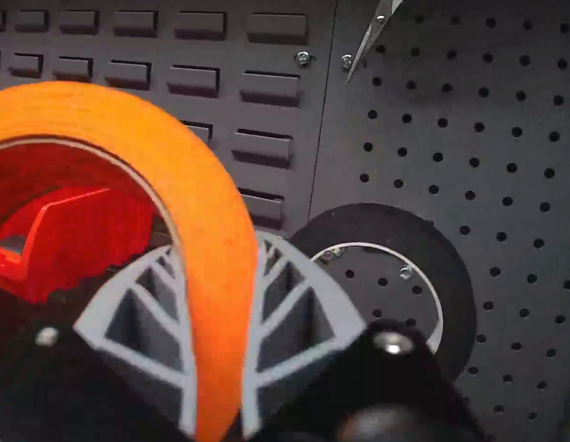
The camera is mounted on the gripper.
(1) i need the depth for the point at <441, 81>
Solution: The point at <441, 81> sits about 32.8 centimeters away.
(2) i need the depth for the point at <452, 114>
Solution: The point at <452, 114> sits about 33.1 centimeters away.
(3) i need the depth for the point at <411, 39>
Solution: The point at <411, 39> sits about 32.9 centimeters away.
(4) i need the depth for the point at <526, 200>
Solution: The point at <526, 200> sits about 32.6 centimeters away.
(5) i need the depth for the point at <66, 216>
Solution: The point at <66, 216> sits about 28.5 centimeters away.
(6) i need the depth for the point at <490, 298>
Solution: The point at <490, 298> sits about 34.4 centimeters away.
